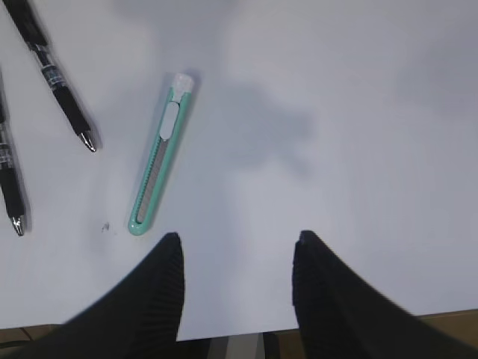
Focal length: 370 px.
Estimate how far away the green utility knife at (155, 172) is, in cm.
28.1
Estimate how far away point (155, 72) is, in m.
0.285
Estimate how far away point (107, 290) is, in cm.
29.5
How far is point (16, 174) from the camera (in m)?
0.296
